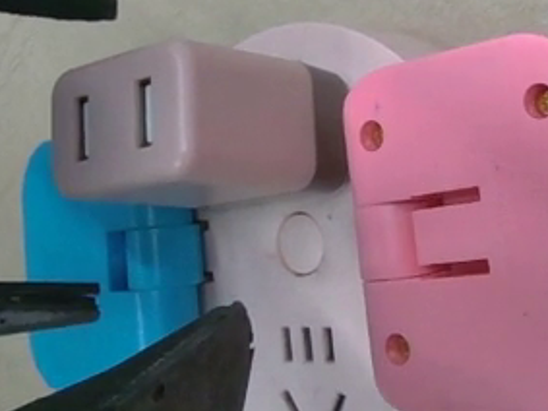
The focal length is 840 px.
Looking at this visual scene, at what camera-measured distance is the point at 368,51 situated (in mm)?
178

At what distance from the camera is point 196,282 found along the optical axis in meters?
0.213

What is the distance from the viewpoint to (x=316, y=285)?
0.193 metres

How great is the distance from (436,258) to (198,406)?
0.162ft

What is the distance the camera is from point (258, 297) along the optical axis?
20.6cm

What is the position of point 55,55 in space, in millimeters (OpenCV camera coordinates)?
(-73, -52, 310)

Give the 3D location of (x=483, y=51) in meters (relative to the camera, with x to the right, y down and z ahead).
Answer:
(0.035, -0.026, 0.139)

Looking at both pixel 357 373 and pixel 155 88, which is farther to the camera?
pixel 357 373

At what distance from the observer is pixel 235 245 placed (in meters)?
0.210

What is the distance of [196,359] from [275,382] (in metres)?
0.085

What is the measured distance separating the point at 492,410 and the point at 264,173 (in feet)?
0.198

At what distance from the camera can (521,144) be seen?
0.443ft

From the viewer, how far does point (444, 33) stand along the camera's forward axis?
19.7 cm

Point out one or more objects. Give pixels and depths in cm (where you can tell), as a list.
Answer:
- taupe USB charger [184,125]: 15.1 cm
- blue plug [90,276]
- square pink plug [500,227]: 13.9 cm

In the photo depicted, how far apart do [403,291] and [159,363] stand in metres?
0.056

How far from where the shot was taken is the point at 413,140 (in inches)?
5.92

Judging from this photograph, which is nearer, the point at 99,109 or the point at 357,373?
the point at 99,109

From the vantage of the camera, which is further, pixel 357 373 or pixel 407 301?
pixel 357 373
